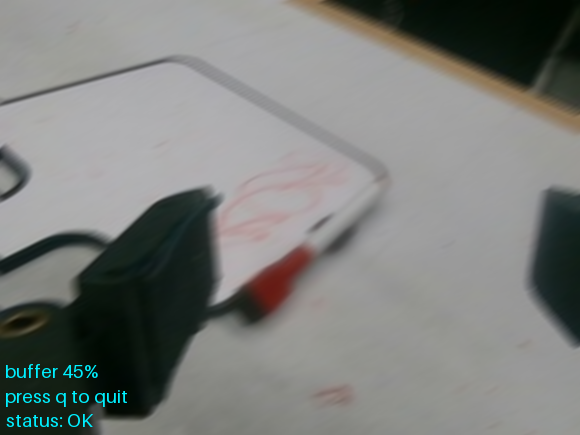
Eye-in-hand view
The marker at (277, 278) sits 8.5 inches from the camera.
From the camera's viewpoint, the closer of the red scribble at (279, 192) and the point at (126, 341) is the point at (126, 341).
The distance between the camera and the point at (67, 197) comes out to 9.7 inches.
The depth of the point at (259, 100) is 13.7 inches.
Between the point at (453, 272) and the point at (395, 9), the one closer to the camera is the point at (453, 272).
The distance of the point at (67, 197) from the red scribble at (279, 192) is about 4.2 inches.
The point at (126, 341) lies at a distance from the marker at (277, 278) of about 5.8 inches.
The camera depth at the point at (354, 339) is 8.2 inches.
